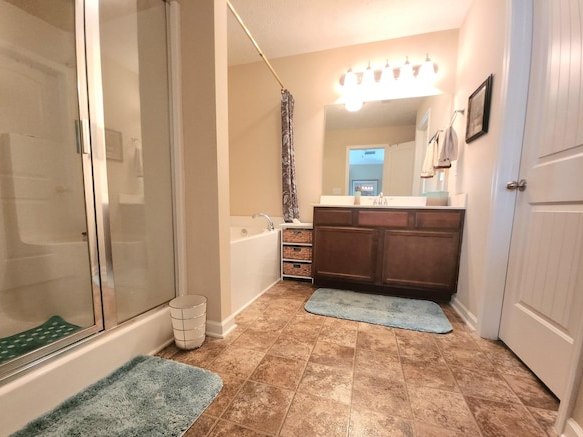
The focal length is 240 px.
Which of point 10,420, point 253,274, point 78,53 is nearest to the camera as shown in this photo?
point 10,420

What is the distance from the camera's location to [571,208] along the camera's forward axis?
39.8 inches

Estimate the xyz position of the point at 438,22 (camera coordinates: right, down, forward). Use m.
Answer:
(1.29, -1.73, 2.14)

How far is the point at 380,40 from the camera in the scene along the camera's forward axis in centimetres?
238

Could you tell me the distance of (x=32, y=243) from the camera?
1.34m

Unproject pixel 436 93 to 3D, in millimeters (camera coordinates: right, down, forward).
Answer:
(1376, -1195, 2320)

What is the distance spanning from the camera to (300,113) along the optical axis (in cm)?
267

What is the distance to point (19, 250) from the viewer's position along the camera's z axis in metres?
1.32

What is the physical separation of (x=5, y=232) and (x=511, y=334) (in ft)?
9.51

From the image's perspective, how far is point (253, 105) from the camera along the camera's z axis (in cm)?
278

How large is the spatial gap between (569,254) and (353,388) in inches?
41.1

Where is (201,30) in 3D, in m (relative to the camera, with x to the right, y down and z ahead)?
(-0.50, -1.03, 1.27)

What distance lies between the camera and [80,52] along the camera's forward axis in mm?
993

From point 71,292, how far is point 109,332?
418 millimetres

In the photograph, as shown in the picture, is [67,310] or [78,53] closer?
[78,53]

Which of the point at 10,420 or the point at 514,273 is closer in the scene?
the point at 10,420

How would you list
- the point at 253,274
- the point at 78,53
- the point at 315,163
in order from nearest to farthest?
1. the point at 78,53
2. the point at 253,274
3. the point at 315,163

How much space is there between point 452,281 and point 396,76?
1.98 metres

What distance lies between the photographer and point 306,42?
2.41m

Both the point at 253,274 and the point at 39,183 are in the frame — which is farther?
the point at 253,274

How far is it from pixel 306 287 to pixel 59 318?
178 centimetres

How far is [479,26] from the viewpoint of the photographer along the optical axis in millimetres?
1755

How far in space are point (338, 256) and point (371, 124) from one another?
144 cm
